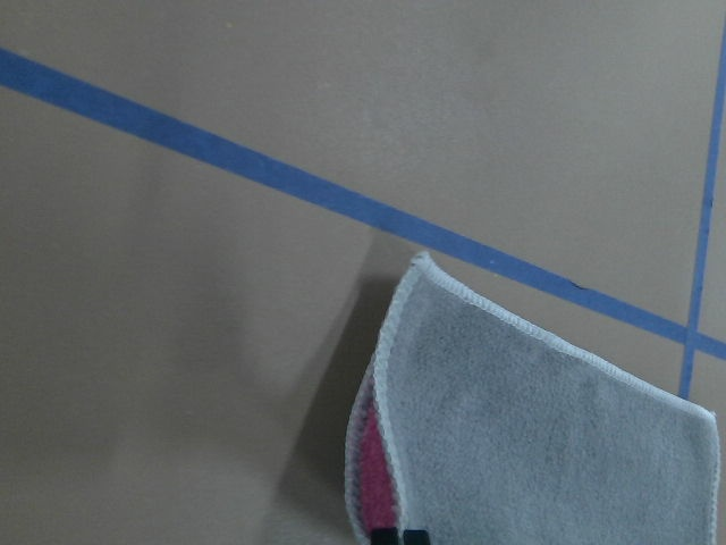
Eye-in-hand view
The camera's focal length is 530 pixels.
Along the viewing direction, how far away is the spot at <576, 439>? 22.0 cm.
